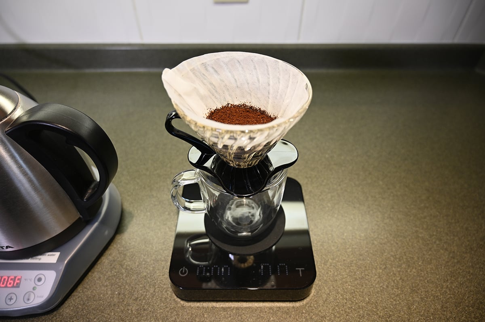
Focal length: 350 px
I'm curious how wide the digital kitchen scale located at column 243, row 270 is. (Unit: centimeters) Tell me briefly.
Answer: Best guess: 14.6 cm.
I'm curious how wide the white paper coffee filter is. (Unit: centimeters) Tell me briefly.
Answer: Best guess: 12.0 cm.
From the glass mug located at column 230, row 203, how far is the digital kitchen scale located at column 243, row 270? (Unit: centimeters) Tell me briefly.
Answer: Around 7.8 cm, point to point.
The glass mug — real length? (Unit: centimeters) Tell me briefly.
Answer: About 11.8 cm, I think.
